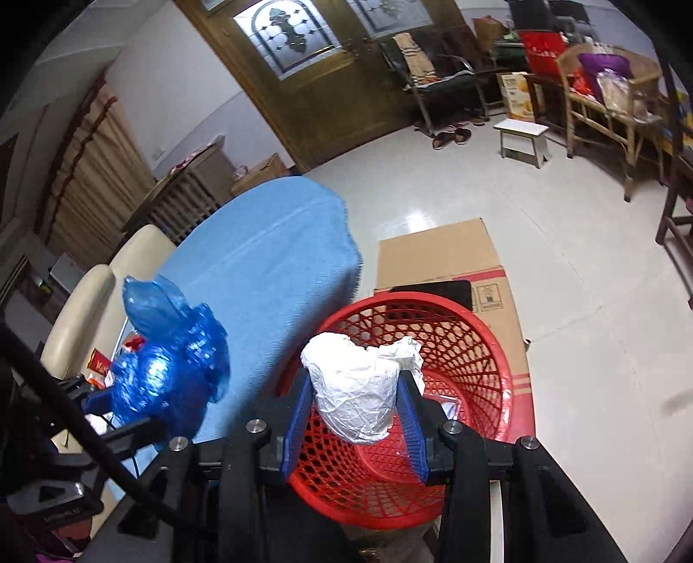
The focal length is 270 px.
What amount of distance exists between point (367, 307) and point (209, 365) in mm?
199

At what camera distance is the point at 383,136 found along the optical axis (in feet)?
7.553

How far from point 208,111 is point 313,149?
1.199 metres

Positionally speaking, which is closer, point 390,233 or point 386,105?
point 390,233

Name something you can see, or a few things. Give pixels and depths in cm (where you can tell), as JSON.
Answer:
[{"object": "white crumpled wad", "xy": [355, 390], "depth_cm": 11.4}, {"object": "red mesh basket", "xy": [477, 347]}]

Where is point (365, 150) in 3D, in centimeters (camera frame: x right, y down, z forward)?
(14.9, -149.0, 224.3)

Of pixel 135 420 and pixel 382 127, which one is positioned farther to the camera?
pixel 382 127

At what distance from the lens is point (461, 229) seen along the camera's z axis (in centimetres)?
48.2

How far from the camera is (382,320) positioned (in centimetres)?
32.2

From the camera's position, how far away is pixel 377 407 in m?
0.116

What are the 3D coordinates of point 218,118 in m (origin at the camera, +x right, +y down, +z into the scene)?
(-1.302, -1.846, 1.898)

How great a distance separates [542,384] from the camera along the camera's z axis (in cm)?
61.0

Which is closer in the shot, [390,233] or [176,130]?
[390,233]

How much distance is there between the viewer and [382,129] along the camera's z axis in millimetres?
2270

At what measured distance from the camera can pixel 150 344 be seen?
0.422 ft

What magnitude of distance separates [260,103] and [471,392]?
2.782 metres

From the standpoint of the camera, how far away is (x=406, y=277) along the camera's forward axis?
480mm

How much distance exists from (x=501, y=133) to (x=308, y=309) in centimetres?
163.3
